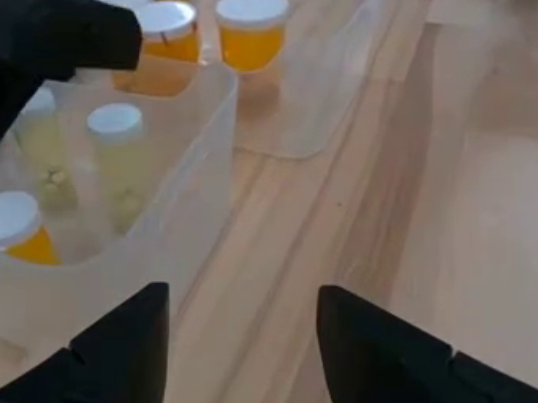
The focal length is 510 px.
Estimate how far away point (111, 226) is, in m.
0.29
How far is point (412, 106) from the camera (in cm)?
34.8
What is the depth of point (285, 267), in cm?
25.6
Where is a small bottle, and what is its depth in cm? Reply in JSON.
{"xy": [124, 166], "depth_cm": 25.2}
